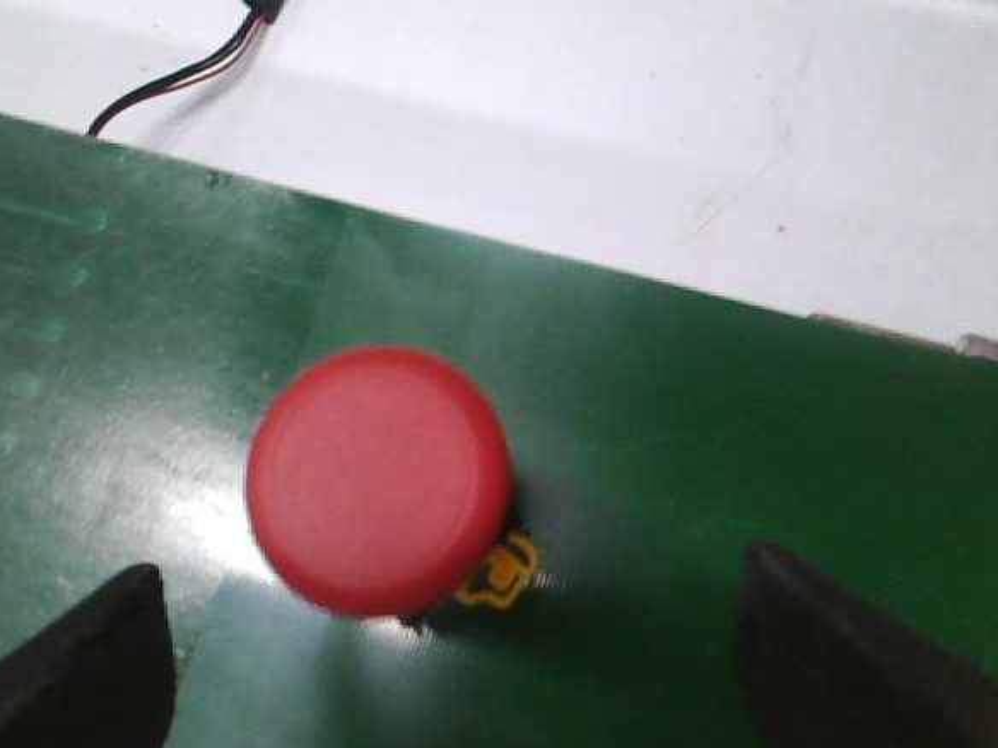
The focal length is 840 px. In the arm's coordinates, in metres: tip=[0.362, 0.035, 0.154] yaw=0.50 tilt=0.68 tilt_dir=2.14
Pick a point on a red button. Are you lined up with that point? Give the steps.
Red button: at (378, 480)
Where the gripper would land if lowered straight down: (484, 637)
Offset right in the image ≈ -0.011 m
Offset up in the image ≈ 0.017 m
Image right, in the arm's axes = (cos(yaw), sin(yaw)) = (cos(0.50), sin(0.50)) = (0.878, 0.479)
Image up, in the arm's axes = (-sin(yaw), cos(yaw)) = (-0.479, 0.878)
Move = offset right × image right + offset up × image up = -0.011 × (0.878, 0.479) + 0.017 × (-0.479, 0.878) = (-0.018, 0.010) m
New position = tip + move = (0.362, 0.035) + (-0.018, 0.010) = (0.344, 0.045) m
Length of the move = √((-0.018)² + 0.010²) = 0.021 m
Lined up (within 0.02 m)? 0.021 ≥ 0.02, so no
